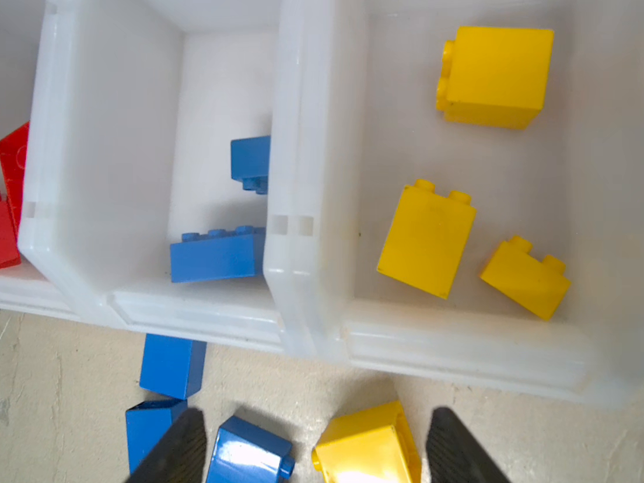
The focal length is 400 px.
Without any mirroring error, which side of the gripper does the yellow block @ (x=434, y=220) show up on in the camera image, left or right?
right
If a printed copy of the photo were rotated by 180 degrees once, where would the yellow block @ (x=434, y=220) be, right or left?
left
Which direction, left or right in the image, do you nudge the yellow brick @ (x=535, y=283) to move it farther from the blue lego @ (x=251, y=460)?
right
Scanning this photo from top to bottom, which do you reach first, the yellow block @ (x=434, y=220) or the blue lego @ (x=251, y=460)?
the yellow block
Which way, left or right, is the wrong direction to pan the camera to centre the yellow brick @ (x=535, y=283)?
left
